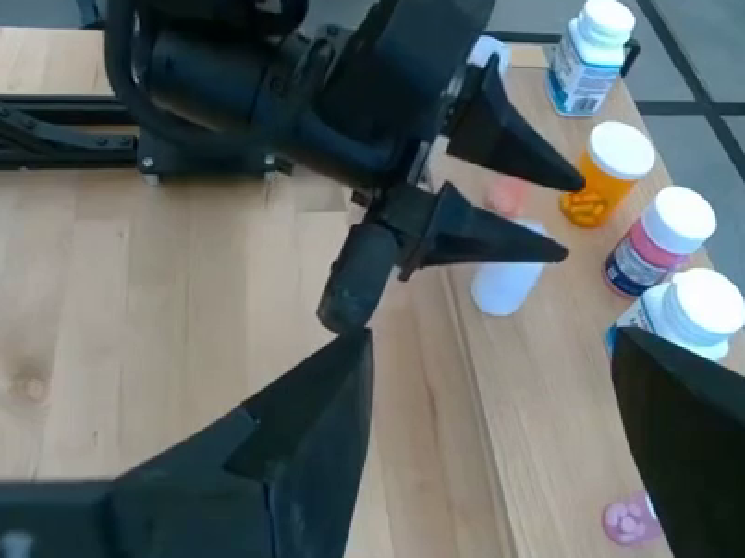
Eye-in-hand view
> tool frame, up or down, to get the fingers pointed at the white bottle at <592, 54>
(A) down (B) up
(B) up
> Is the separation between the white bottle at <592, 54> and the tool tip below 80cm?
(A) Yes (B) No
(A) Yes
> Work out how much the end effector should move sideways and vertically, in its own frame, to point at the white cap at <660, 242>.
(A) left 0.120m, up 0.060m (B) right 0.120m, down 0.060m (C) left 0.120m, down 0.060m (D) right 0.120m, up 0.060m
(B) right 0.120m, down 0.060m
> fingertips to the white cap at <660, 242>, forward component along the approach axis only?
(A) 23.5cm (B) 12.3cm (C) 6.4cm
(A) 23.5cm
